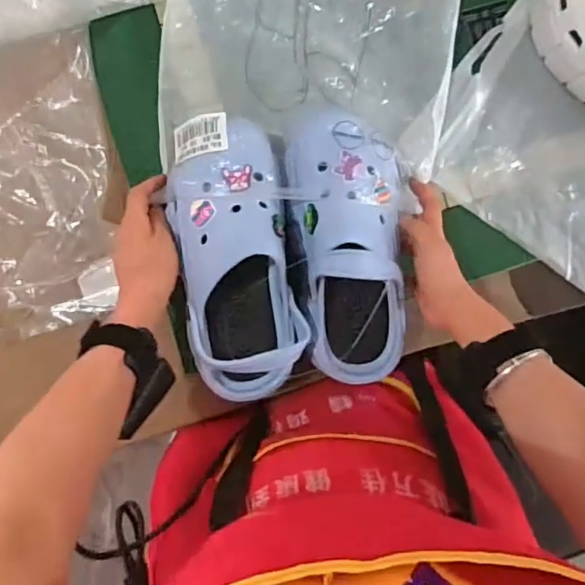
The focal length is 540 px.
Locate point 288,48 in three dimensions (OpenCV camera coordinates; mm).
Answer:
(-4, -252, 523)

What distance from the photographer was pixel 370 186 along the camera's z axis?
1.609 feet

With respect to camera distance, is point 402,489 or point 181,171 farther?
point 181,171

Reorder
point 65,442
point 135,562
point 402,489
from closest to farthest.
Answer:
point 65,442 → point 402,489 → point 135,562

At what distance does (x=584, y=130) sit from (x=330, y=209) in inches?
13.65

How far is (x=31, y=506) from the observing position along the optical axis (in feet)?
1.012

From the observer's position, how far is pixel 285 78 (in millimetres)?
511

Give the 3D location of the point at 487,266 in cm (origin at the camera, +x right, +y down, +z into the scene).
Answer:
(21.8, -3.4, 62.5)

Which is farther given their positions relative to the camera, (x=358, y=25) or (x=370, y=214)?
(x=358, y=25)

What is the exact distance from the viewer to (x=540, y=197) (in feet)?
2.009

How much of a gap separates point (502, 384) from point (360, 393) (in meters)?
0.174

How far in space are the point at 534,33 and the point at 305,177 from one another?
336mm

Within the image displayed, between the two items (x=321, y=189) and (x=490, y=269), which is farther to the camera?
(x=490, y=269)

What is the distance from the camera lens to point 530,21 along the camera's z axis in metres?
0.588

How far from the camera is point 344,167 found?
481mm

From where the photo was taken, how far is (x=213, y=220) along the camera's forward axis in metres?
0.469

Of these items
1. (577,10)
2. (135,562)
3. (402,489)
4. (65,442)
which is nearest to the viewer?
(65,442)

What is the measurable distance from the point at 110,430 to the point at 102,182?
0.845 ft

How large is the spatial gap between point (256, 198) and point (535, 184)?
339 mm

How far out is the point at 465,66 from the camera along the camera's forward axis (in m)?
0.584

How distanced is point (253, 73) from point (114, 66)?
0.494 ft

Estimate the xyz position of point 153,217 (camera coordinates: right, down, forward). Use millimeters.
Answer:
(-130, -72, 492)

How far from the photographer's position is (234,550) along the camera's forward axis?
14.11 inches
